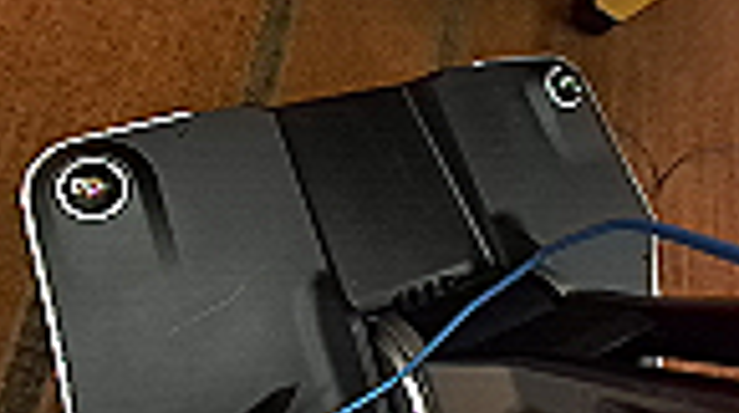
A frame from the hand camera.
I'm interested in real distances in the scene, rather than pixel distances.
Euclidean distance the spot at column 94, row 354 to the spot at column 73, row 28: 0.544 m
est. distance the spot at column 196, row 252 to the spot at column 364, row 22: 0.609 m
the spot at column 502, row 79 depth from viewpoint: 0.566 m
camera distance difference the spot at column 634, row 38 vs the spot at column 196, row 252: 0.604 m
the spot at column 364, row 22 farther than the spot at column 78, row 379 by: 0.496 m
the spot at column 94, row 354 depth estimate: 0.378 m
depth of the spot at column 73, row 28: 0.693 m
